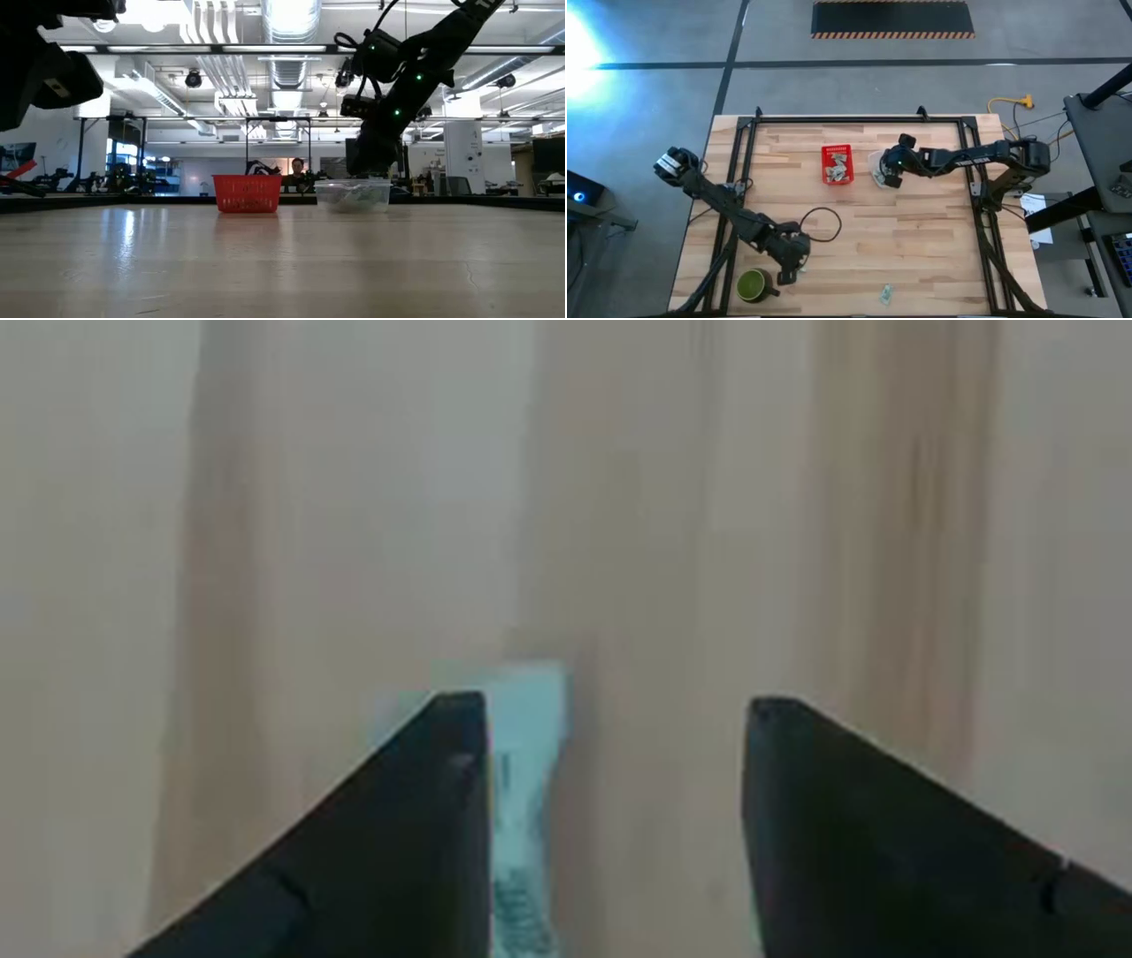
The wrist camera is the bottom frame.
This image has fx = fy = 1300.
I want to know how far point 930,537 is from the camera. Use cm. around 21 centimeters
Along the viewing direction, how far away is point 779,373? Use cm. around 20 centimeters
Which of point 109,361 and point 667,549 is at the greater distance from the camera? point 667,549
